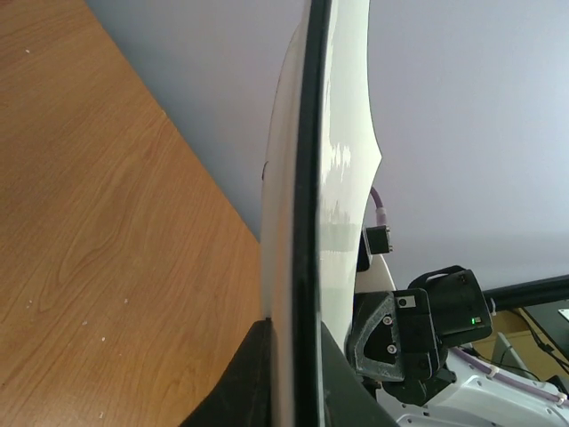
**Question:** Give me the range from the camera to the spot at (x=305, y=135). Roughly is fine. Tell me briefly.
**Answer:** It's about 89 millimeters away.

**Question:** Is the camera more than 600 millimeters away from the spot at (x=203, y=246)? (Y/N)
**Answer:** N

**Question:** What's the depth of the spot at (x=162, y=333) in this frame? Roughly is fine. Tell me briefly.
**Answer:** 368 millimeters from the camera.

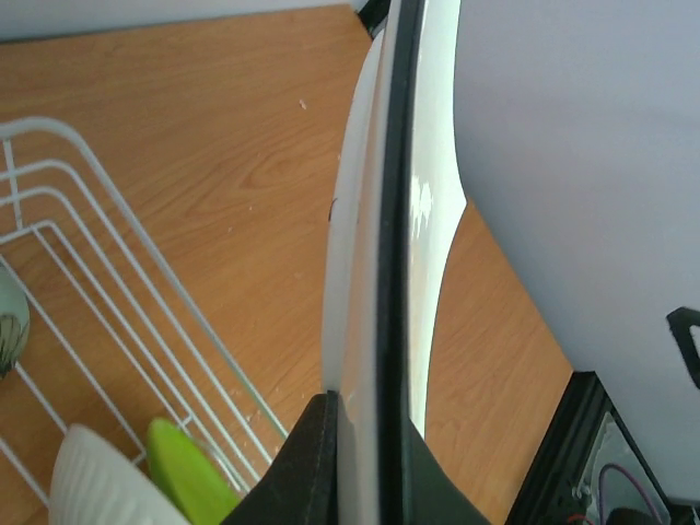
**Question:** Give me the range from the camera to the spot at (x=92, y=382). Roughly is fine. Tell me briefly.
**Answer:** It's about 321 millimeters away.

**Question:** Is the camera more than 100 millimeters away from the spot at (x=55, y=265)? (Y/N)
**Answer:** Y

**Question:** What's the depth of the spot at (x=156, y=387) in this frame? Roughly is fine. Tell me briefly.
**Answer:** 346 millimeters from the camera.

